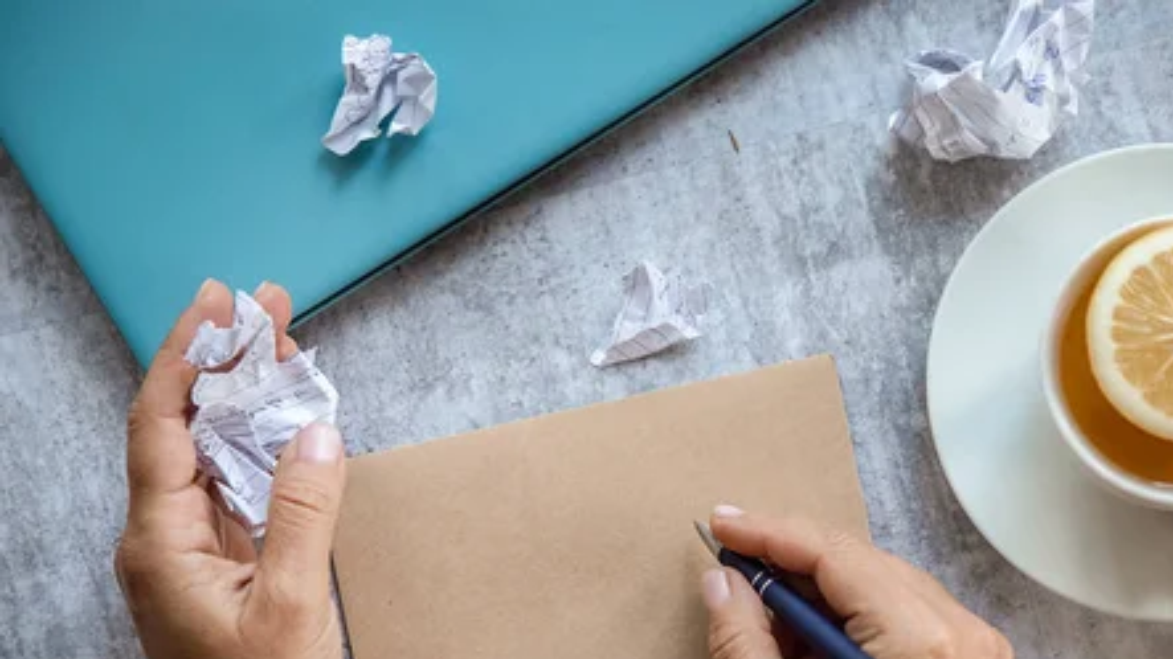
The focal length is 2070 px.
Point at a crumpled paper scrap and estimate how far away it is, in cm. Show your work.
Position in the image: (250, 406)
Edges: (250, 530), (252, 300)
Span in pixels = √((252 − 250)² + (530 − 300)²) = 230 px
True span ≈ 7.2 cm
Distance from the camera = focal length × true span ÷ span in pixels = 2070 × 7.2 ÷ 230 = 64.8 cm
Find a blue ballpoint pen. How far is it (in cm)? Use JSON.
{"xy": [843, 657], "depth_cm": 61.1}
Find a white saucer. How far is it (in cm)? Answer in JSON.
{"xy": [1007, 369], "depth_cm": 65.8}
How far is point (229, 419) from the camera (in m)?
0.645
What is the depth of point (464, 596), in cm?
68.4
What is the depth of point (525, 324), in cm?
69.4
